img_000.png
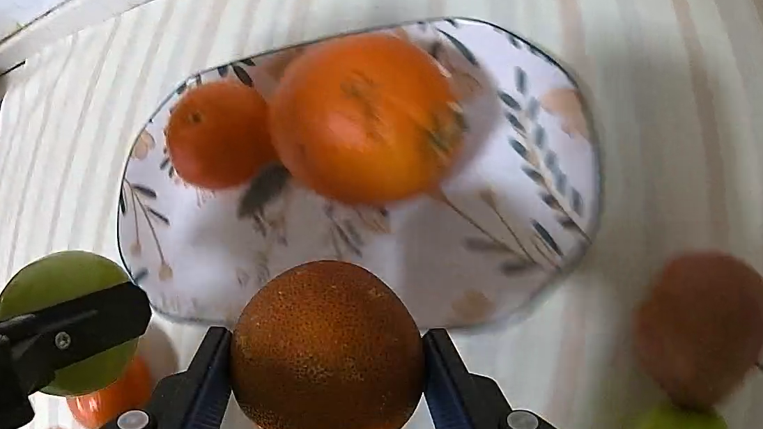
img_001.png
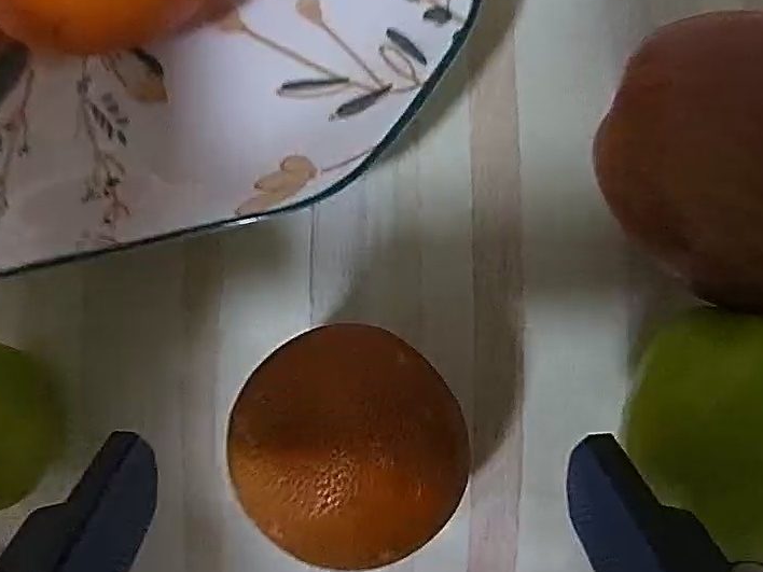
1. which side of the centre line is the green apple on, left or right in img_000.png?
left
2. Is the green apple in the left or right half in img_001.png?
right
